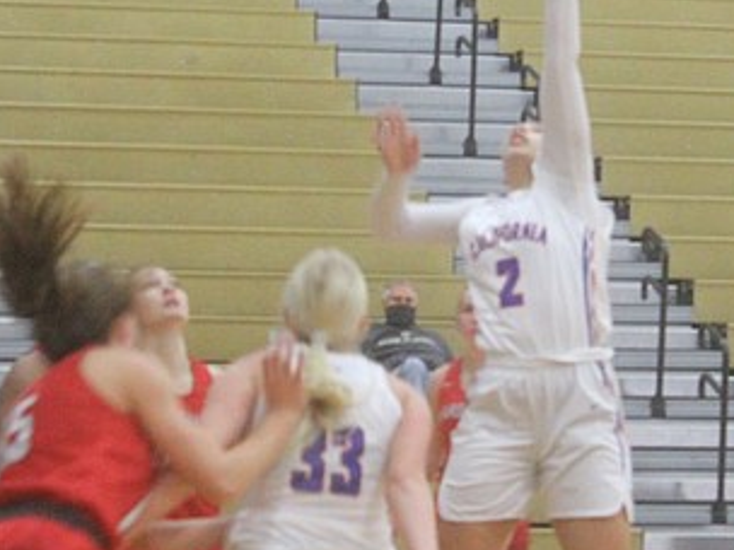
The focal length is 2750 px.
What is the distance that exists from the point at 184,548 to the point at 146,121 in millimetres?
9500

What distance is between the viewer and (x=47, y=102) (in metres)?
15.6

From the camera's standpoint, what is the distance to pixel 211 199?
1470 cm

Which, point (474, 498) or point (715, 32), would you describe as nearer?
point (474, 498)

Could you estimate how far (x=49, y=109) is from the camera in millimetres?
15378

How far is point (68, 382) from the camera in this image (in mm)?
5784

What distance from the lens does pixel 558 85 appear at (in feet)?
24.7

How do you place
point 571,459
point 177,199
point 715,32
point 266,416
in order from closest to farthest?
1. point 266,416
2. point 571,459
3. point 177,199
4. point 715,32

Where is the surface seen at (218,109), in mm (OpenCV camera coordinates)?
(-851, -948, 15785)

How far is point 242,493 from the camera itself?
5892 millimetres

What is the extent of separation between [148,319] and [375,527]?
2.58ft

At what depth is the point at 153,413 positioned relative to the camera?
574 cm

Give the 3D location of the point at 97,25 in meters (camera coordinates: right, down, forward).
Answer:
(-1.60, -1.48, 16.34)

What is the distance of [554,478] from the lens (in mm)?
7587

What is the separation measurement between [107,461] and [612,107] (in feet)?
35.5

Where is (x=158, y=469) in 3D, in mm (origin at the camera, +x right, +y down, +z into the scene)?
(-457, 425, 6069)

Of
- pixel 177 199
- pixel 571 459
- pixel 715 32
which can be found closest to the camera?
pixel 571 459

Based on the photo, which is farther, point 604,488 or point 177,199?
point 177,199

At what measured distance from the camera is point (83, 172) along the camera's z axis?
14.9 m

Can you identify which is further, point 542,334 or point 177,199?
point 177,199

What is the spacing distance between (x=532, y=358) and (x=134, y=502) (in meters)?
1.98

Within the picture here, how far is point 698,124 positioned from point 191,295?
157 inches

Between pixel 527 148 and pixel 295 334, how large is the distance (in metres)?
2.00
